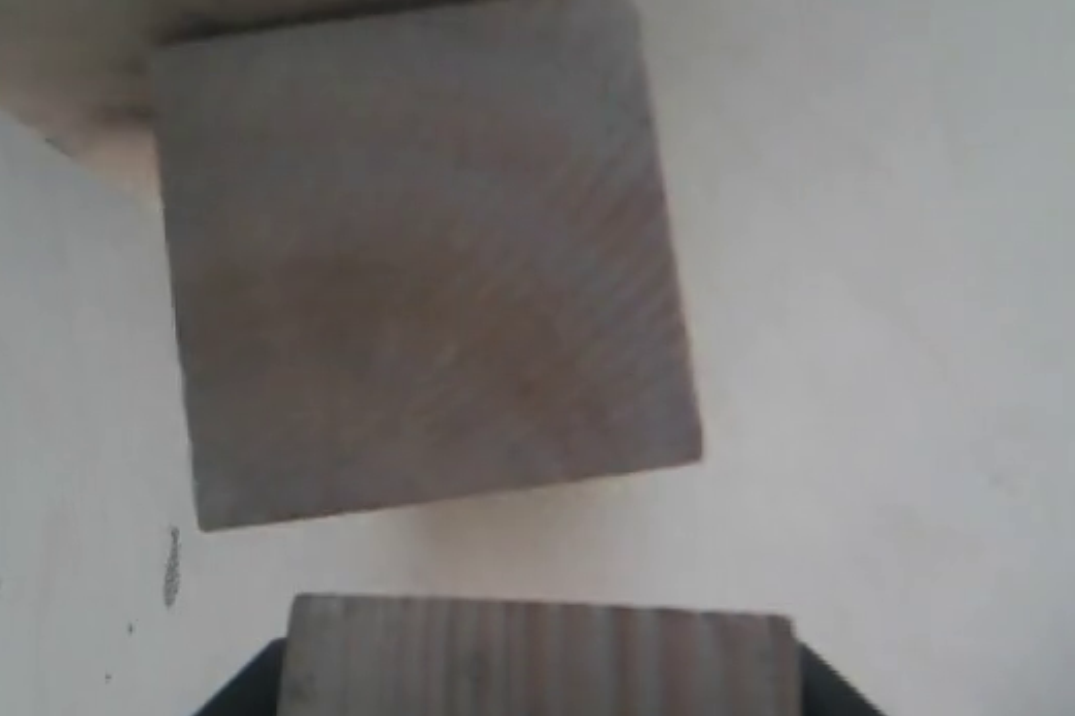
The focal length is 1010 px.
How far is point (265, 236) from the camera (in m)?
0.125
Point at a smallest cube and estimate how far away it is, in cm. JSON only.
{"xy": [426, 298], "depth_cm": 12.4}
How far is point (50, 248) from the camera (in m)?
0.193
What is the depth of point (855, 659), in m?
0.180
